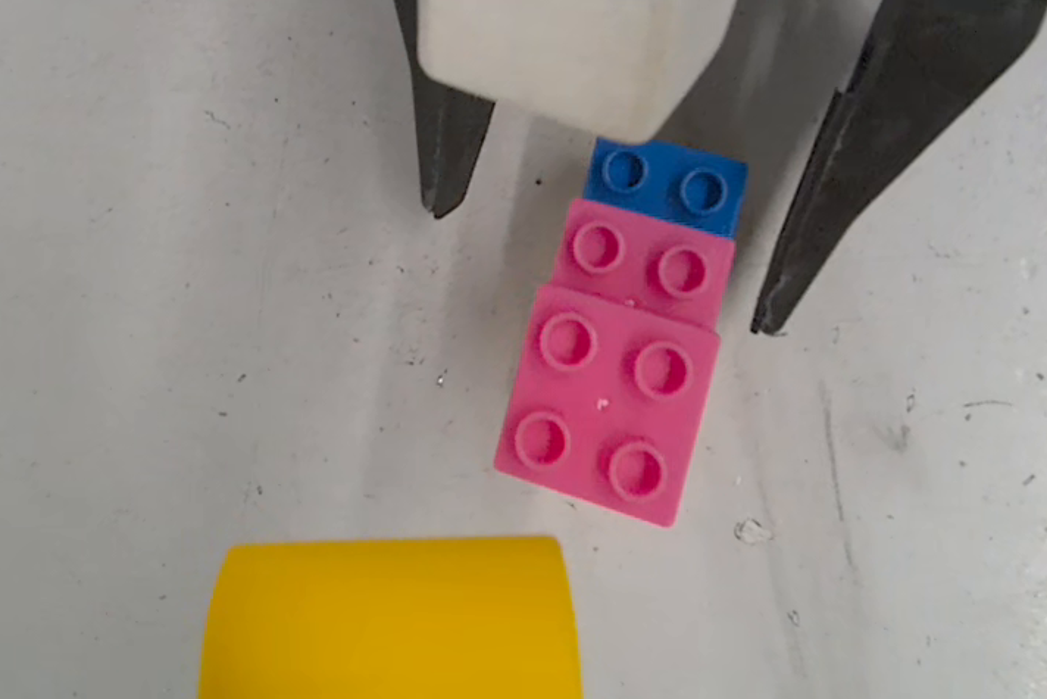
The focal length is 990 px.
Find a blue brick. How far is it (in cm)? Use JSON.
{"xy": [668, 181], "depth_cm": 19.7}
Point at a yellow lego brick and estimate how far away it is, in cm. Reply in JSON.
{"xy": [393, 685], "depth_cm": 8.2}
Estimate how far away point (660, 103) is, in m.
0.111
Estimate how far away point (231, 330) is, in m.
0.259
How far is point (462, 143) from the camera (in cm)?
22.1
